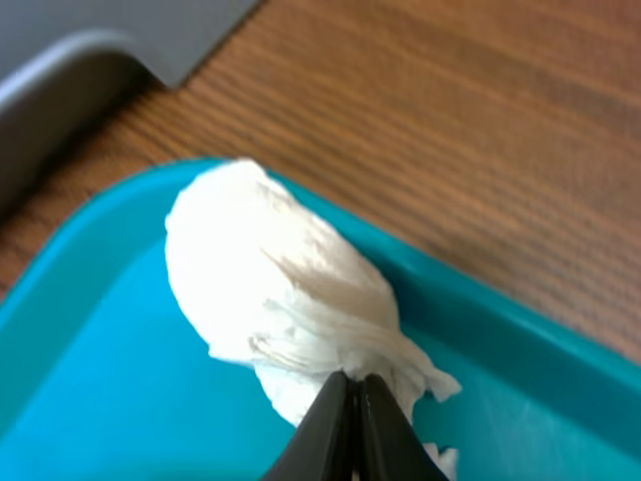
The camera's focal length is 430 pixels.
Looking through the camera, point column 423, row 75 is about 13.8 cm away.
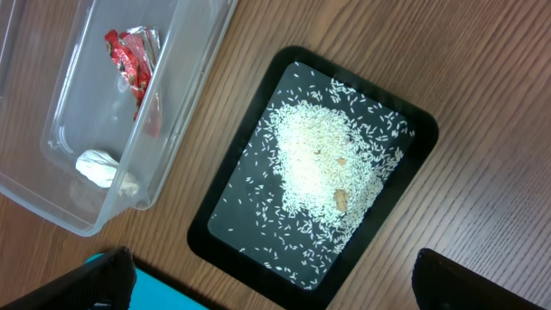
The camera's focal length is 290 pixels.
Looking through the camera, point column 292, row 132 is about 35.2 cm away.
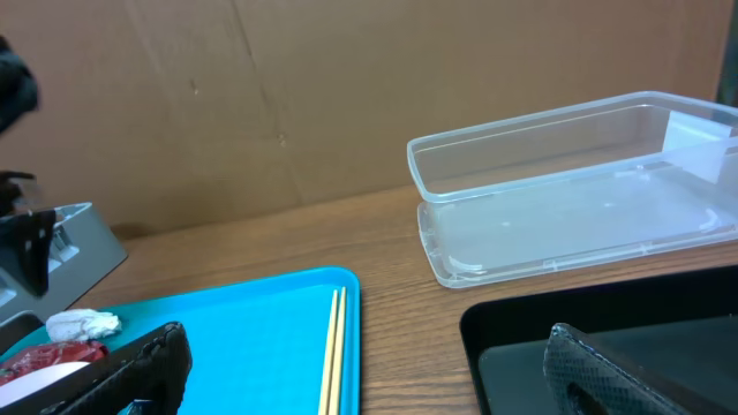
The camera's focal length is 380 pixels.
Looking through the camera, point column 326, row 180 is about 63.3 cm away.
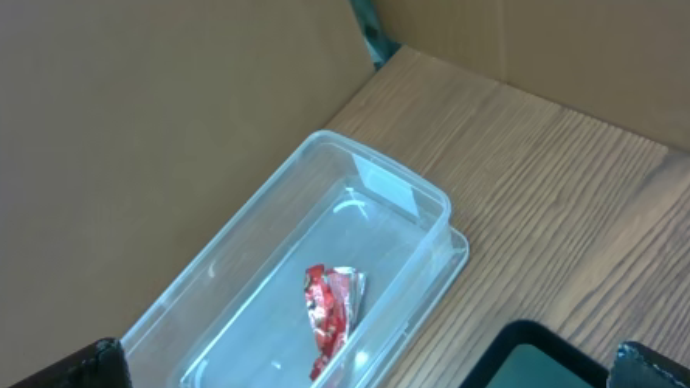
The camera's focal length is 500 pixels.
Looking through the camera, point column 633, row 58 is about 45.2 cm away.
